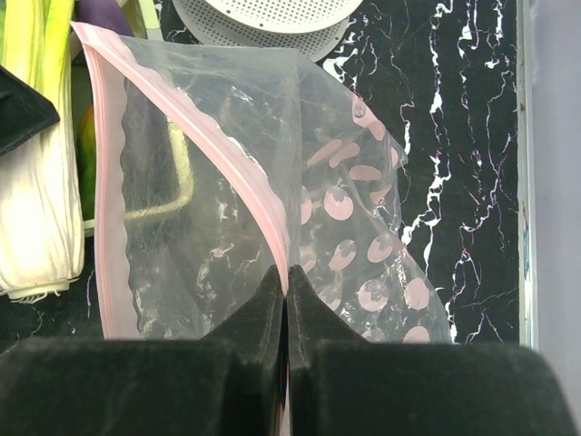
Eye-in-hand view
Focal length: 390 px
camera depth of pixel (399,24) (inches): 18.2
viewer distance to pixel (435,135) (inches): 17.6
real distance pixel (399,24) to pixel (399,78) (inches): 2.7
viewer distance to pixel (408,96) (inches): 17.6
